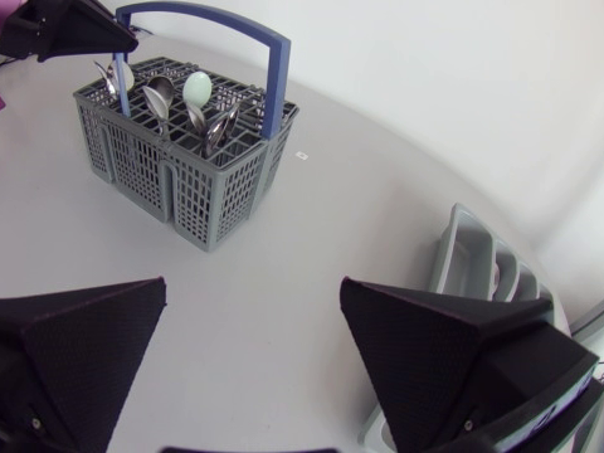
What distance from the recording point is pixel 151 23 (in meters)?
0.669

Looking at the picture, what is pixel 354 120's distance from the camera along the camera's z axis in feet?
1.943

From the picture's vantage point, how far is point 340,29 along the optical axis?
0.523m

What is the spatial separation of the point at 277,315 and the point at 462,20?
620 millimetres

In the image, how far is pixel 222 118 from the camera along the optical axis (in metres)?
0.204

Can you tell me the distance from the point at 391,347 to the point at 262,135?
20.9 centimetres

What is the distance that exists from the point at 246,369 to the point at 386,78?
606mm

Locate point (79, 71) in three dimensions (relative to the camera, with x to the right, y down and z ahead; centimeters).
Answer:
(-51.3, -37.2, 45.1)

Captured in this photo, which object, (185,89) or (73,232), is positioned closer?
(185,89)

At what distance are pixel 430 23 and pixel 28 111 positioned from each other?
82.9 cm

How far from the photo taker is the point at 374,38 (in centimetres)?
50.8

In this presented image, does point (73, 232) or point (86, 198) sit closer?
point (73, 232)

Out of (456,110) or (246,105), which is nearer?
(246,105)

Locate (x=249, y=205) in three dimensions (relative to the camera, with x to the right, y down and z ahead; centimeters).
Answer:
(-5.6, -2.2, 30.4)

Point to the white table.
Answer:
(281, 239)

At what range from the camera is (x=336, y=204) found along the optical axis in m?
0.398

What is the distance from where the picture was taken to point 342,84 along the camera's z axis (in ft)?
2.002

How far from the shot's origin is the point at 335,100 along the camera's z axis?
0.640 m
